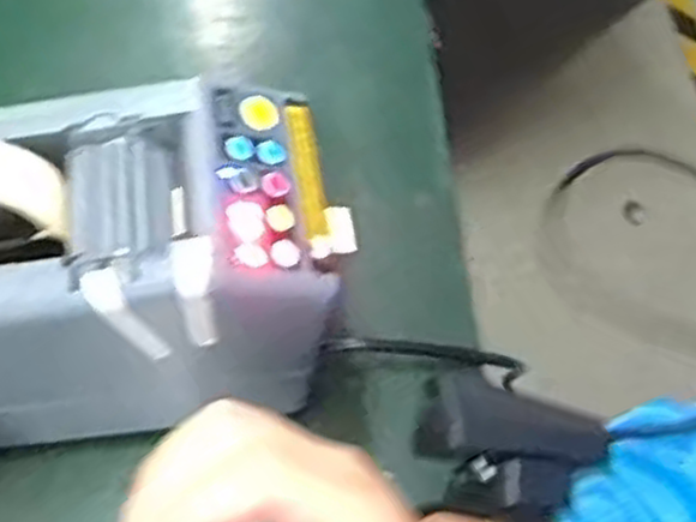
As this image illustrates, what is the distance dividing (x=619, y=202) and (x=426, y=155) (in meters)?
0.889

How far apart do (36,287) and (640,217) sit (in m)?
1.161

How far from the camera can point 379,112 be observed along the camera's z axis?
1.868 ft

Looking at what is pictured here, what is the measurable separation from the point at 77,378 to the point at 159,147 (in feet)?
0.361

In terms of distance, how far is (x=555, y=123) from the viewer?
134.4 centimetres

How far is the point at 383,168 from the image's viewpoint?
1.808 ft

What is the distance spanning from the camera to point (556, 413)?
1.192 feet

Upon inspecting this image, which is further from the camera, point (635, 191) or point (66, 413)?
point (635, 191)

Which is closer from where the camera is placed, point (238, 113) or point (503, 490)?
point (503, 490)

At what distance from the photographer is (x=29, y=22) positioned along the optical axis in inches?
24.37

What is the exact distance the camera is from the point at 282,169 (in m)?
0.385

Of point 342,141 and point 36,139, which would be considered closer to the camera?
point 36,139

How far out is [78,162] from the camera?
384 mm

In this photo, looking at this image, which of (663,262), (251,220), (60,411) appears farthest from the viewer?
(663,262)

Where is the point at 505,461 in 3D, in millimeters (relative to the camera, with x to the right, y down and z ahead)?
(57, 72, 334)

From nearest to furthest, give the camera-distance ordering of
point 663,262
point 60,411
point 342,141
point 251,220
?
1. point 251,220
2. point 60,411
3. point 342,141
4. point 663,262

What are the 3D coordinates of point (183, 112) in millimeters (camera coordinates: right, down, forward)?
(-71, -64, 389)

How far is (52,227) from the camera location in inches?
14.29

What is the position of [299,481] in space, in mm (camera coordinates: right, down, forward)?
(-14, 62, 257)

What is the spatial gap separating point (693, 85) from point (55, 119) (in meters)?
1.255

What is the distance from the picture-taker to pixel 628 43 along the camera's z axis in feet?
4.572

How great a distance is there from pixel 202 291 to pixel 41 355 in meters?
0.091
